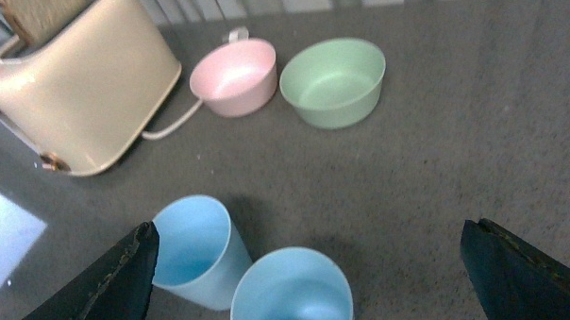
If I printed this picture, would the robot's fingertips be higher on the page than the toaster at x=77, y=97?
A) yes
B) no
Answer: B) no
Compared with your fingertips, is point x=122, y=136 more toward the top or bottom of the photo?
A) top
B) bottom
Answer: A) top
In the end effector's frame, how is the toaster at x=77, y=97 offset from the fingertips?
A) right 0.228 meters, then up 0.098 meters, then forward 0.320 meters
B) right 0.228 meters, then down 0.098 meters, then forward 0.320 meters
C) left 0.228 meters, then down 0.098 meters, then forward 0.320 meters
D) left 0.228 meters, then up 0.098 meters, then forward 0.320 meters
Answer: C) left 0.228 meters, then down 0.098 meters, then forward 0.320 meters
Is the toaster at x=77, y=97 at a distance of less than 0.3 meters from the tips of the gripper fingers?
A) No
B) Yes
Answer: A) No
